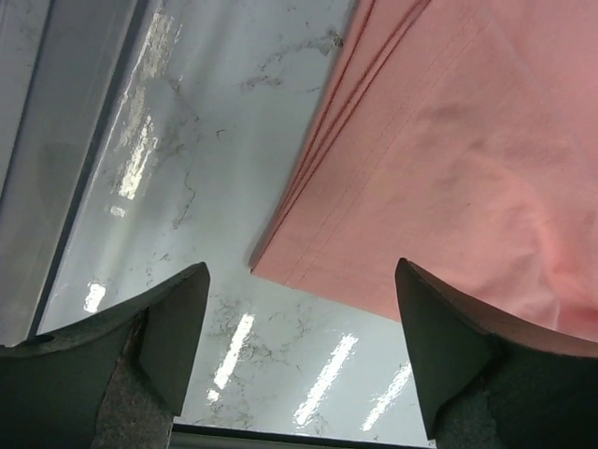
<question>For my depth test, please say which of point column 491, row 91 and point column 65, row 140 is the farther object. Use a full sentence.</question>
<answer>In terms of distance to the camera, between point column 491, row 91 and point column 65, row 140 the larger belongs to point column 491, row 91.</answer>
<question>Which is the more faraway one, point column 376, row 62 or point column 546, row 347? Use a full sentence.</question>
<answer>Given point column 376, row 62 and point column 546, row 347, the farther one from the lens is point column 376, row 62.</answer>
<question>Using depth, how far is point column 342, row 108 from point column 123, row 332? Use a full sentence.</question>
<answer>Point column 123, row 332 lies at a distance from point column 342, row 108 of about 12.3 cm.</answer>
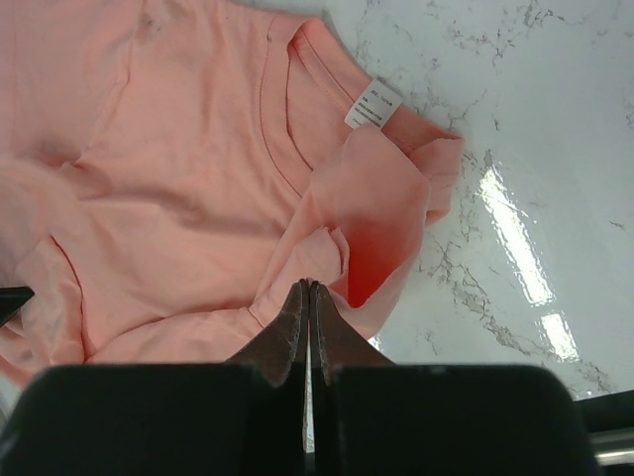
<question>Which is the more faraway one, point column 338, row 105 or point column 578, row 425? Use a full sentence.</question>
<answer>Given point column 338, row 105 and point column 578, row 425, the farther one from the lens is point column 338, row 105.</answer>
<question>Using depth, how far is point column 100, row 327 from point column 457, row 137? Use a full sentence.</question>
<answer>Point column 457, row 137 lies at a distance from point column 100, row 327 of about 38.0 cm.</answer>
